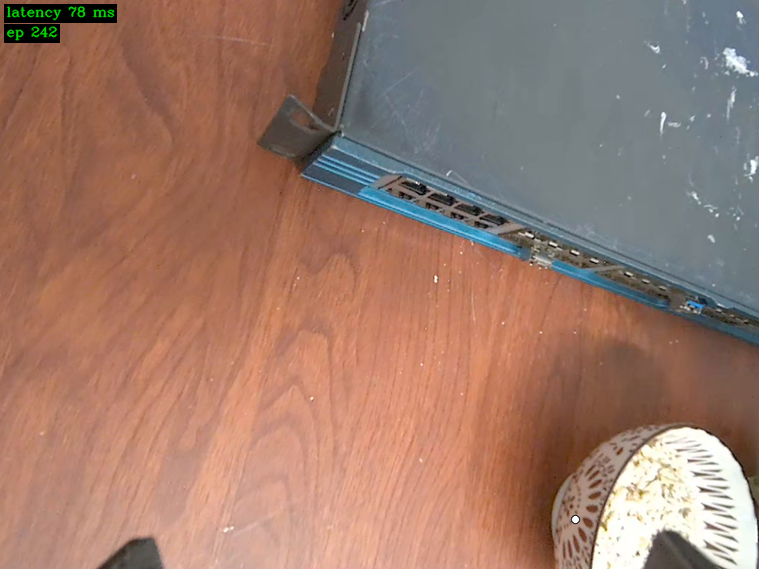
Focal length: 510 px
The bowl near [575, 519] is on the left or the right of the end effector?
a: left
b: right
b

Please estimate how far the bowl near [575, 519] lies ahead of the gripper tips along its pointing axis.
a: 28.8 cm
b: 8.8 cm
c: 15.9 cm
b

